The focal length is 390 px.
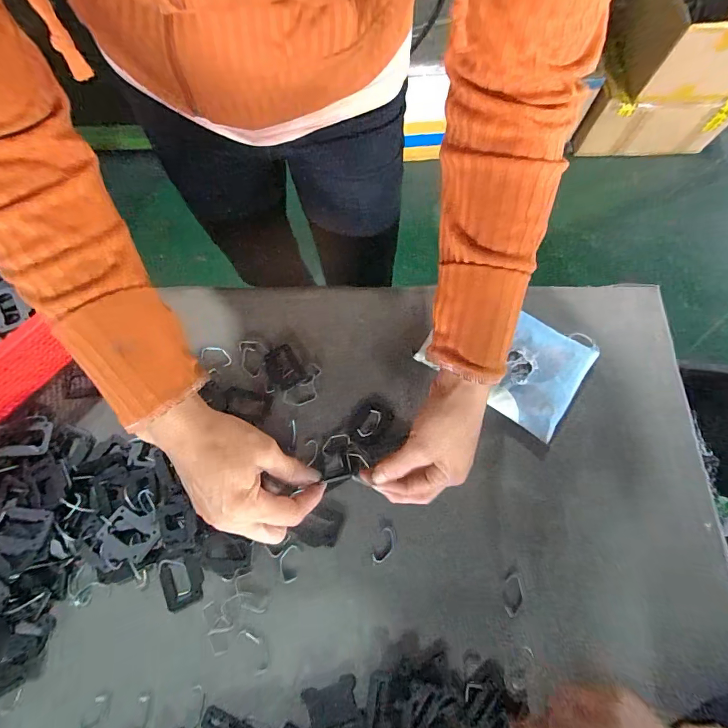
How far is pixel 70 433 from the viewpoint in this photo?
0.43m

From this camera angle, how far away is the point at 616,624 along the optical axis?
384mm

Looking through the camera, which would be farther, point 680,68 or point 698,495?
point 680,68

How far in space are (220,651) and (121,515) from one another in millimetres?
159

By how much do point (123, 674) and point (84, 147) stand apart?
17.58 inches

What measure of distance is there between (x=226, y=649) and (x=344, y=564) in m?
0.13

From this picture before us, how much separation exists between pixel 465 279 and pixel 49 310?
268 millimetres

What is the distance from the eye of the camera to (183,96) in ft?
1.10

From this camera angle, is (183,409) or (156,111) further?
(156,111)

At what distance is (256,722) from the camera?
0.36 m

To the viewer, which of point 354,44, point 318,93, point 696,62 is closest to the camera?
point 354,44

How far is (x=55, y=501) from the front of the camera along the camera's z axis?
1.231ft

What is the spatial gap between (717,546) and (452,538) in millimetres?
271

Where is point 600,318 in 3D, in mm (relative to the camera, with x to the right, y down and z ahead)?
(283, -55, 471)

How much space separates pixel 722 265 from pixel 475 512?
1.45 meters

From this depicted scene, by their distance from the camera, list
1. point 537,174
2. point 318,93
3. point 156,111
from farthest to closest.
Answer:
1. point 156,111
2. point 318,93
3. point 537,174

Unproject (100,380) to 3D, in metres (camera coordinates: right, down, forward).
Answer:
(-0.169, 0.010, 0.251)

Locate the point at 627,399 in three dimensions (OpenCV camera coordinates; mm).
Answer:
(293, 39, 440)

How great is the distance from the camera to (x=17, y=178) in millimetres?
221

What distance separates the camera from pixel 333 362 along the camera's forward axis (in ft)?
1.49

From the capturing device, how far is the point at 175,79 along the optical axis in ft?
1.05

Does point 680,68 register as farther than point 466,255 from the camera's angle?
Yes

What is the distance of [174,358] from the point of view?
0.878 ft
